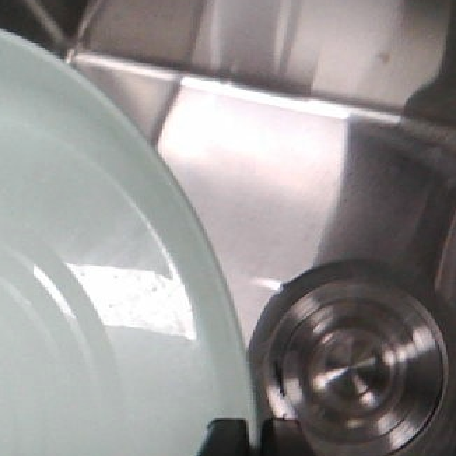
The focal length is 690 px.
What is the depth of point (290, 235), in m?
0.468
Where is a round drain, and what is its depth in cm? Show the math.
Position in the image: (355, 354)
Edges: (269, 406), (453, 334)
Span in pixels = √((453 − 269)² + (406 − 334)²) = 198 px
True span ≈ 12.3 cm
Depth = focal length × true span / span in pixels = 690 × 12.3 / 198 = 42.9 cm
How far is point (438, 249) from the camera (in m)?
0.441
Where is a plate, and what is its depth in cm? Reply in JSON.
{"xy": [28, 353], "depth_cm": 16.4}
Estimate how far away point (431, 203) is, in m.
0.447
